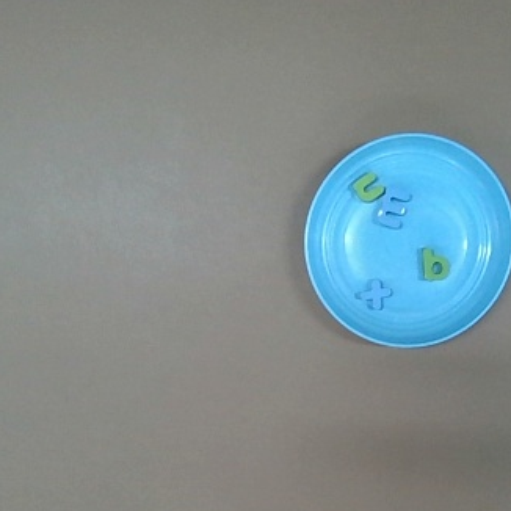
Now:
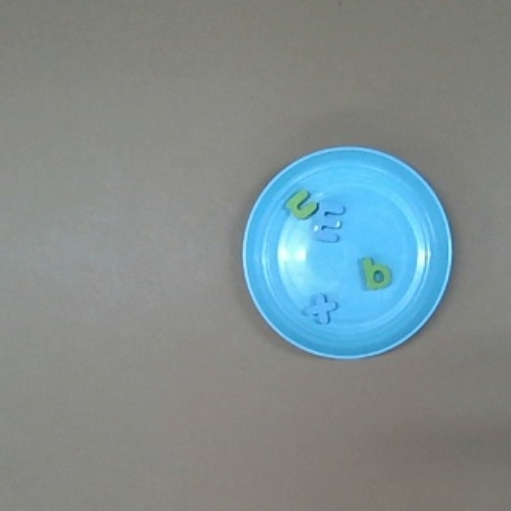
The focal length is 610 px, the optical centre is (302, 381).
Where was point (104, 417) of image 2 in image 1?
[142, 382]
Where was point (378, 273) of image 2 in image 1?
[437, 264]
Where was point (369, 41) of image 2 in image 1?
[454, 28]
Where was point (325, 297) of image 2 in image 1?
[381, 283]
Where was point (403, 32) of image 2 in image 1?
[490, 22]
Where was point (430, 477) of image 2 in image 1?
[463, 471]
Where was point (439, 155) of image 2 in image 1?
[510, 153]
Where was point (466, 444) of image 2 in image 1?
[502, 442]
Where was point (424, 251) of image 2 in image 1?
[484, 247]
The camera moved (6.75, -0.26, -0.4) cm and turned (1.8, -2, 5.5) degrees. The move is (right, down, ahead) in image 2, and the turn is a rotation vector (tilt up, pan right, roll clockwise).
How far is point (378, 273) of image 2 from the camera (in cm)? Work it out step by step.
In image 1: (437, 264)
Lens distortion: small
Corrected for the turn = (437, 264) rotated by (-1.8, 2, -5.5) degrees = (448, 269)
Disparity in x = 448 - 378 = 70 px
Pixels from centre = 448 - 302 = 146 px
Depth = (focal length * move right - pixels from centre * move ahead) / disparity = (610 * 6.75 - 146 * (-0.4)) / 70 = (4117.5 - (-58.4)) / 70 = 4175.9 / 70 = 59.7 cm
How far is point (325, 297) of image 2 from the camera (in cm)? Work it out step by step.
In image 1: (381, 283)
Lens distortion: small
Corrected for the turn = (381, 283) rotated by (-1.8, 2, -5.5) degrees = (393, 294)
Disparity in x = 393 - 325 = 68 px
Pixels from centre = 393 - 302 = 91 px
Depth = (focal length * move right - pixels from centre * move ahead) / disparity = (610 * 6.75 - 91 * (-0.4)) / 68 = (4117.5 - (-36.4)) / 68 = 4153.9 / 68 = 61.1 cm
